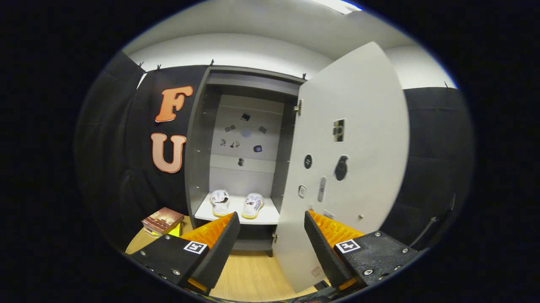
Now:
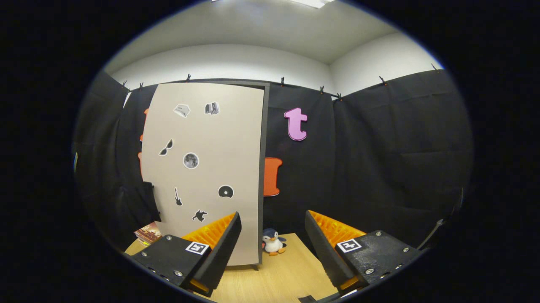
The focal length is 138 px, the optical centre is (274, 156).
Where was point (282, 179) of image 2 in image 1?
hidden
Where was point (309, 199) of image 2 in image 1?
hidden
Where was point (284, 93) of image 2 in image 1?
hidden
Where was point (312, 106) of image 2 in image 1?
hidden
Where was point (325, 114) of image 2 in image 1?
hidden
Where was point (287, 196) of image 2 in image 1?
hidden
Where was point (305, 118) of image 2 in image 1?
hidden
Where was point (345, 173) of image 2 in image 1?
hidden
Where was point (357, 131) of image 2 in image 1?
hidden
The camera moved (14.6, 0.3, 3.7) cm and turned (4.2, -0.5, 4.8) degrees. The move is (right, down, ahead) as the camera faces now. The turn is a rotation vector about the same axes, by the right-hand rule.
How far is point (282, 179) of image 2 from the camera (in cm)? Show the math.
Same point in image 1: hidden, so can't triangulate
Estimated depth ≈ 91.9 cm
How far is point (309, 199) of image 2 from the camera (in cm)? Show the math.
Same point in image 1: hidden, so can't triangulate
Estimated depth ≈ 97.7 cm
